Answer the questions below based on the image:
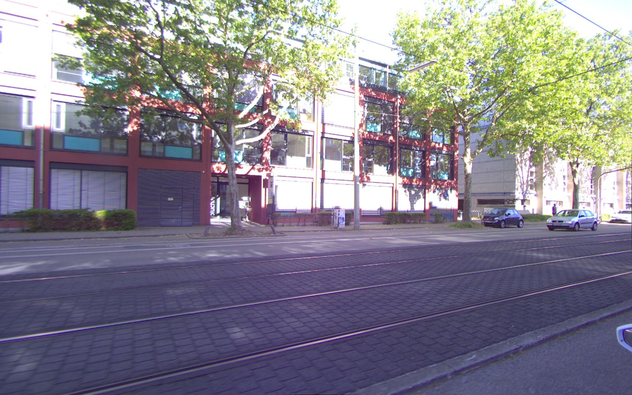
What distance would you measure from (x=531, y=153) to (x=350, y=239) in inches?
1097

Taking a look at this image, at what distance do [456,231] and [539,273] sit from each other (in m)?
11.6

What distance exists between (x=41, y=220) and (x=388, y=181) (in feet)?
72.0

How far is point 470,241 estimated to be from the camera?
11913 mm

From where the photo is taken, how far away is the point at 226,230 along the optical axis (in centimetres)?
1465

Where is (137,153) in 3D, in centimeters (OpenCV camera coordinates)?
(-970, -238, 1735)

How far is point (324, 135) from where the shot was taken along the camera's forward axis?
925 inches

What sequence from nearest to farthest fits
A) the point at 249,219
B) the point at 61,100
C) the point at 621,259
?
the point at 621,259
the point at 61,100
the point at 249,219

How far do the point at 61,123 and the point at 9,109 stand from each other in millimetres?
5373

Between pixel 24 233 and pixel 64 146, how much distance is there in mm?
5201

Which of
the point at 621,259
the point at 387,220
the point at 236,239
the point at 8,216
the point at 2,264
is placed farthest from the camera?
the point at 387,220

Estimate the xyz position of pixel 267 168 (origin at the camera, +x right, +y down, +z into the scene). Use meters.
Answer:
(-3.30, -1.97, 21.19)

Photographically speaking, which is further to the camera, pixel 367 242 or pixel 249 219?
pixel 249 219

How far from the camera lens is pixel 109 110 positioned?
14.5 meters

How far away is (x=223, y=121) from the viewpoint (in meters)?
13.9

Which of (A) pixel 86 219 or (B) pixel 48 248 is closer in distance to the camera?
(B) pixel 48 248

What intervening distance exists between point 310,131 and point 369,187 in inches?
259

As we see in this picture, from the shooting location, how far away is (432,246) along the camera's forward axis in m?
10.0

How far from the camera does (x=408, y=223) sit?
2263cm

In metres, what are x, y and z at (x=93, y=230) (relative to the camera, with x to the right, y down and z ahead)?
(-9.62, 1.26, 13.87)

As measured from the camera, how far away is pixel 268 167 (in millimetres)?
21174

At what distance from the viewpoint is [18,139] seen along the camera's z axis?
49.8ft

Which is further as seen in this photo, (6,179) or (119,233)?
(6,179)
